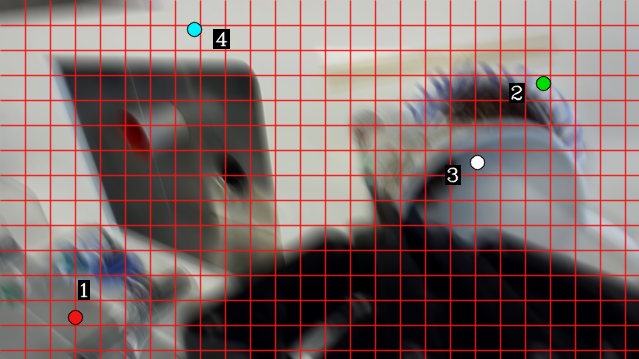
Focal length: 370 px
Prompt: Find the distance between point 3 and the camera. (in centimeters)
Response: 22.9

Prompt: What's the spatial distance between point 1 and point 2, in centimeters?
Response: 93.9

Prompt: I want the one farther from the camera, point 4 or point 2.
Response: point 4

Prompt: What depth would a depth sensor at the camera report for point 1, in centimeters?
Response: 78.7

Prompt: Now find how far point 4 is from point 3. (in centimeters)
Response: 42.0

